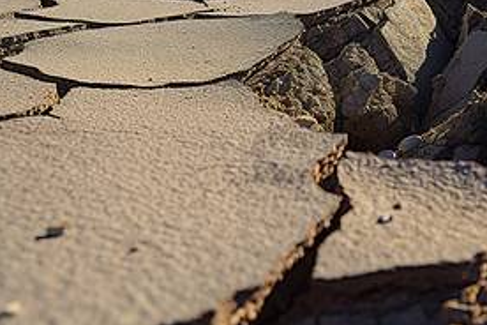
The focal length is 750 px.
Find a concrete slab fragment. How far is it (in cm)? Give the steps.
Location: (161, 50)
Endpoints: (13, 60), (299, 32)
Apparent span = √((299 - 13)² + (60 - 32)²) = 287 px
True span ≈ 100.0 cm
Distance = focal length × true span / apparent span = 750 × 100.0 / 287 = 261.3 cm
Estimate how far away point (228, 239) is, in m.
1.591
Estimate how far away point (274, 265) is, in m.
1.531
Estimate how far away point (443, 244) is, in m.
1.594
